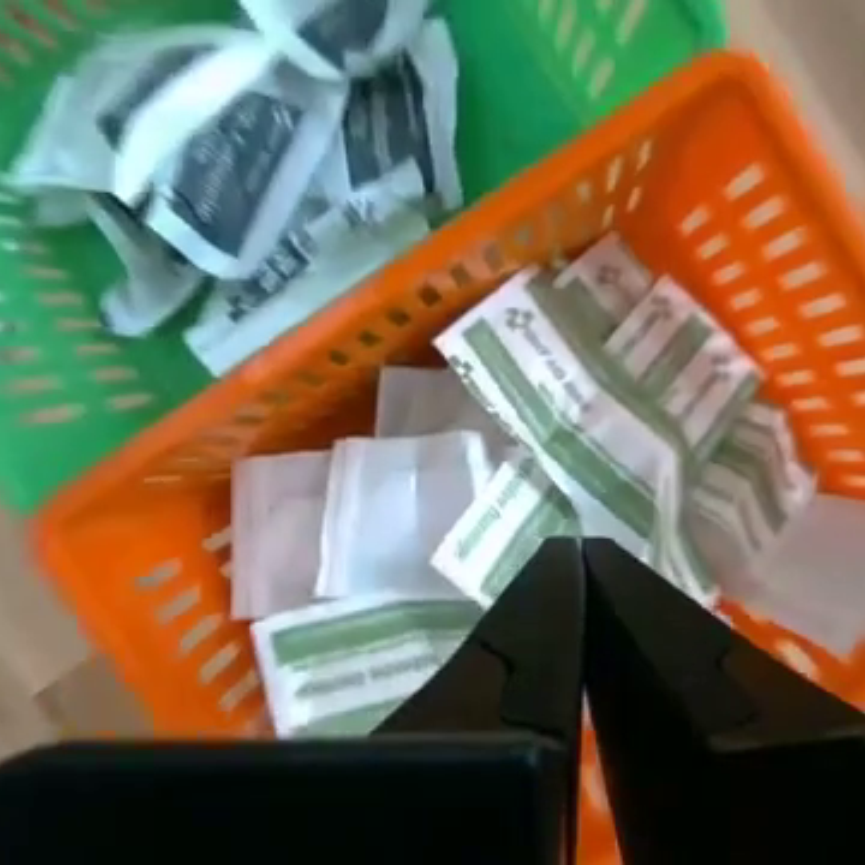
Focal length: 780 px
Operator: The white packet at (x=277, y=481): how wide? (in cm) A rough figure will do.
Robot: 2
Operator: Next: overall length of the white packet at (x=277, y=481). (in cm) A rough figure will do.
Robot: 3
